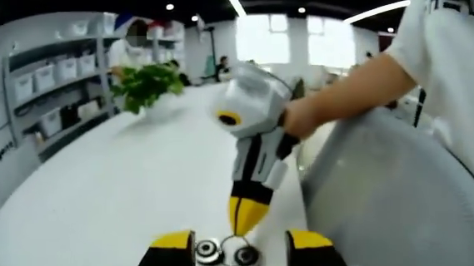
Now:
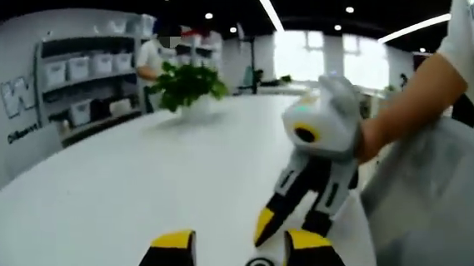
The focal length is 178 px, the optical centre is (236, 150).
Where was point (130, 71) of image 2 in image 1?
[94, 72]
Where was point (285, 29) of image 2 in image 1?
[247, 14]
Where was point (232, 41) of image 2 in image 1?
[193, 31]
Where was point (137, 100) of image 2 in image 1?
[103, 100]
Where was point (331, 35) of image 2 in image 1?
[296, 17]
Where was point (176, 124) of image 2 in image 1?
[141, 125]
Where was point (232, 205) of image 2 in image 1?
[189, 197]
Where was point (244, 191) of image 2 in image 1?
[198, 184]
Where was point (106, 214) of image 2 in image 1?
[92, 218]
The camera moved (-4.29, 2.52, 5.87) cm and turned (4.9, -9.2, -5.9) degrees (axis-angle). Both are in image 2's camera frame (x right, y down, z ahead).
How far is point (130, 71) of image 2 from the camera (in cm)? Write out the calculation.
In image 1: (94, 72)
Lens distortion: too large to triangulate
Estimated depth ≈ 181.0 cm
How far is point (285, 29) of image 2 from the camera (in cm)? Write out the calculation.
In image 1: (247, 14)
Lens distortion: too large to triangulate
Estimated depth ≈ 411.9 cm
